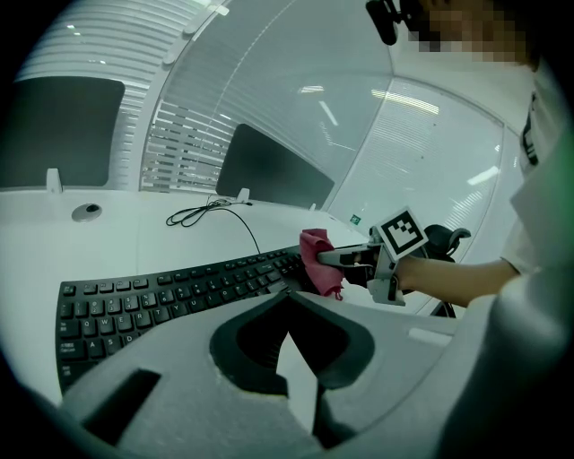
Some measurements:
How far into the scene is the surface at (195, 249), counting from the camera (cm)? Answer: About 20.9 cm from the camera.
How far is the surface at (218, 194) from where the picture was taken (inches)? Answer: 16.5 in or so.
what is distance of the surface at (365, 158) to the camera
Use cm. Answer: Close to 97.5 cm.
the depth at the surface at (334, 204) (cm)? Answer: Estimated at 116.7 cm.
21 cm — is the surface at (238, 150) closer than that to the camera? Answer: no
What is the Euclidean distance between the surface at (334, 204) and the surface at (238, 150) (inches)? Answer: 38.6 in
